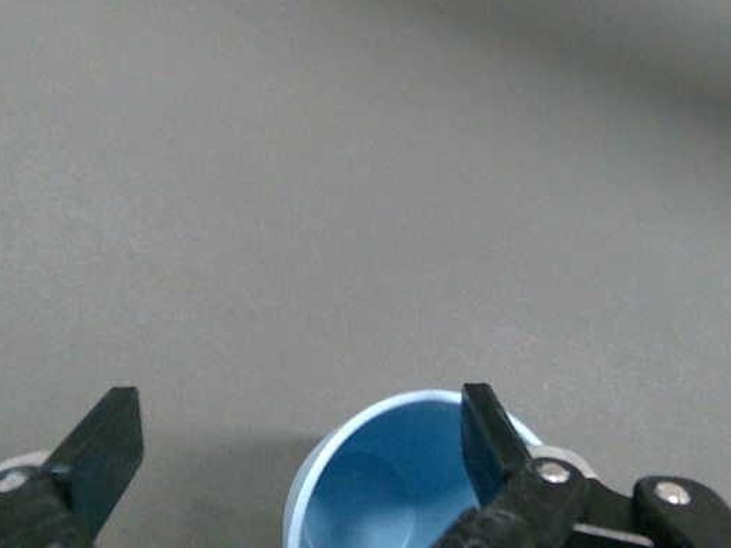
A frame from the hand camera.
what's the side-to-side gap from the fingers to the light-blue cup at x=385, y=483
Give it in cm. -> 3.0 cm to the right, approximately.
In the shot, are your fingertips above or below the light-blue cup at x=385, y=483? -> The fingertips appear above the light-blue cup at x=385, y=483 in the shot.
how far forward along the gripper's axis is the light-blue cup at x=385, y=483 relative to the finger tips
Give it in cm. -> 6.4 cm along the approach axis.
